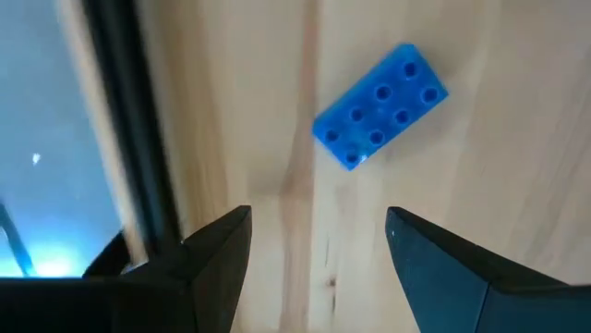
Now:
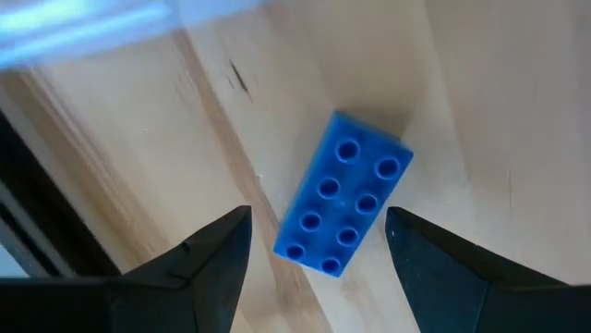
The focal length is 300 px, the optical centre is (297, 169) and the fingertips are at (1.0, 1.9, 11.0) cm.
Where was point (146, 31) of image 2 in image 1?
out of view
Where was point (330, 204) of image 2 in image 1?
[377, 107]
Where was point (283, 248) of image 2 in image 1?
[324, 130]
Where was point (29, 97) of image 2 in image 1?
out of view
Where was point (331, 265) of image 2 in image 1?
[352, 156]
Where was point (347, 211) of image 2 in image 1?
[386, 117]
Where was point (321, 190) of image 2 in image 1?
[377, 92]
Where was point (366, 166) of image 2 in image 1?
[416, 87]
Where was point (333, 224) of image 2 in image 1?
[371, 123]
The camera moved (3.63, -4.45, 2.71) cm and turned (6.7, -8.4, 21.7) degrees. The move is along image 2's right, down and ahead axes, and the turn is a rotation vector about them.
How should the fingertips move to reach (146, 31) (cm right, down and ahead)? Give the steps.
Match in image 1: out of view, so can't triangulate
Depth ≈ 11.9 cm
Right of the camera = (x - centre x) × depth / focal length = (146 - 297) × 11.9 / 300 = -6.0 cm
Down from the camera = (y - centre y) × depth / focal length = (31 - 169) × 11.9 / 300 = -5.5 cm
From the fingertips = (right, down, depth) - fingertips = (-6.0, -5.5, 11.9) - (1.0, 1.9, 11.0) = (-7.0, -7.4, 0.9) cm
Between the fingers? no
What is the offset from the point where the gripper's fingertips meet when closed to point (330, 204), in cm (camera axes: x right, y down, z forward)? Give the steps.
Match in image 1: (377, 107)
Lens distortion: small
Corrected for the turn = (377, 107) rotated by (-6.7, 8.4, -21.7) degrees = (400, 106)
Disparity in y = 106 - 204 = -98 px
Pixels from centre = 106 - 169 = -63 px
Depth = (focal length × move down - pixels from centre × move ahead) / disparity = (300 × (-4.45) - (-63) × 2.71) / (-98) = (-1335 - (-170.73)) / (-98) = -1164.27 / (-98) = 11.9 cm
Right of the camera = (x - centre x) × depth / focal length = (330 - 297) × 11.9 / 300 = 1.3 cm
Down from the camera = (y - centre y) × depth / focal length = (204 - 169) × 11.9 / 300 = 1.4 cm
From the fingertips = (right, down, depth) - fingertips = (1.3, 1.4, 11.9) - (1.0, 1.9, 11.0) = (0.3, -0.5, 0.9) cm
Between the fingers? maybe
